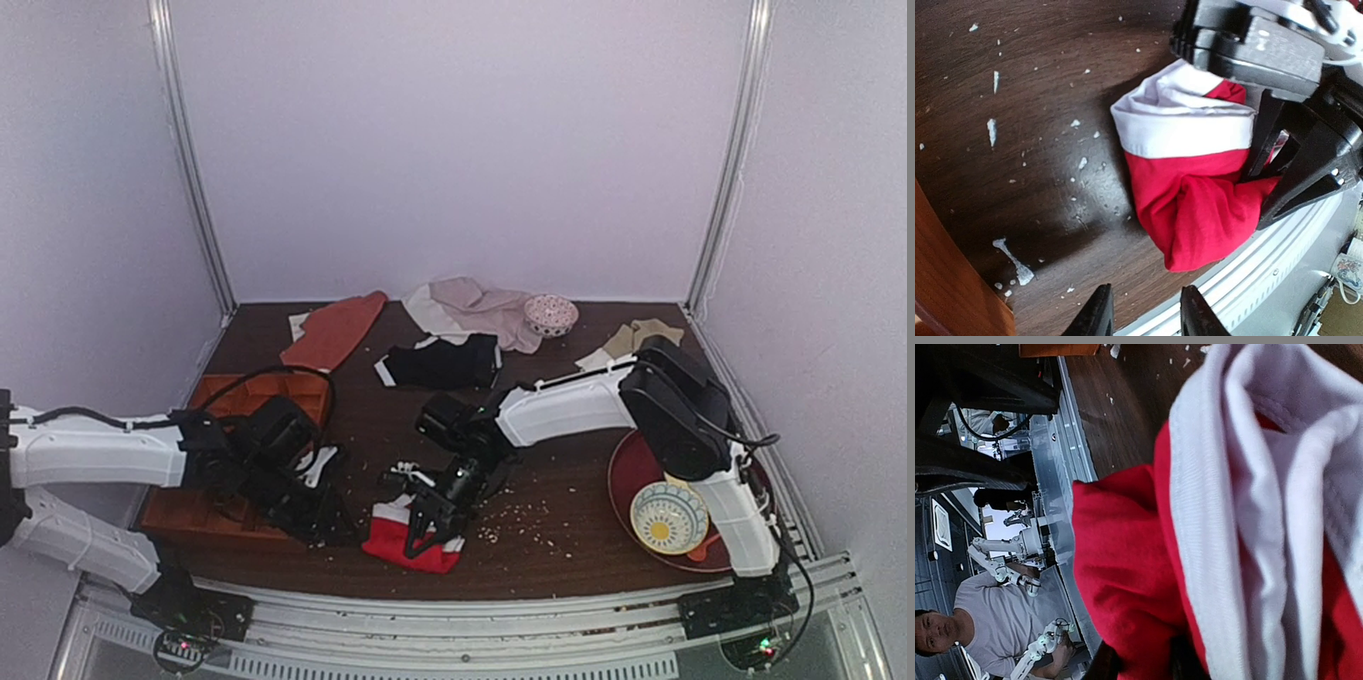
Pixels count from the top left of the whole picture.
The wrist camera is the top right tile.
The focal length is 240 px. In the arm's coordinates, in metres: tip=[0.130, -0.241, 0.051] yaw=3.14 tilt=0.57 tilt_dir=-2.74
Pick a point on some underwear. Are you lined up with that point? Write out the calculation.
Underwear: pixel (1188, 202)
Where the gripper would land: (1109, 249)
Error right in the image ≈ 0.033 m
Error up in the image ≈ 0.032 m
Image right, in the arm's axes = (cos(yaw), sin(yaw)) = (cos(3.14), sin(3.14)) = (-1.000, 0.002)
Image up, in the arm's axes = (-sin(yaw), cos(yaw)) = (-0.002, -1.000)
Move = error right × image right + error up × image up = 0.033 × (-1.000, 0.002) + 0.032 × (-0.002, -1.000) = (-0.033, -0.032) m
Goal = tip + move = (0.130, -0.241) + (-0.033, -0.032) = (0.097, -0.273) m
Length of the move = √((-0.033)² + (-0.032)²) = 0.046 m
Lined up (within 0.02 m)? 0.046 ≥ 0.02, so no
